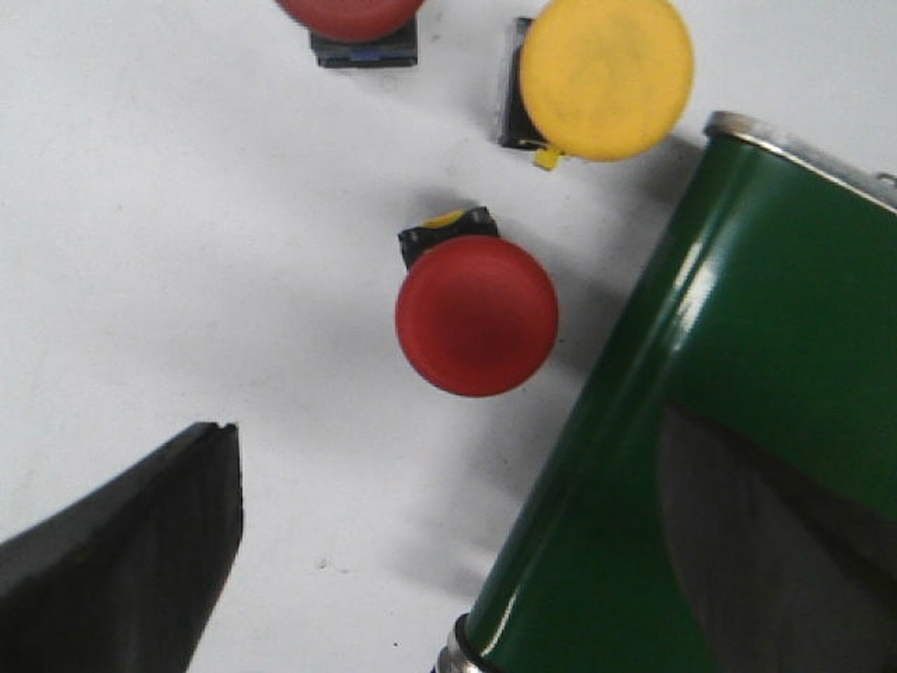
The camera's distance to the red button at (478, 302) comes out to 6 inches.
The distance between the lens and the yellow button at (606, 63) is 6 inches.
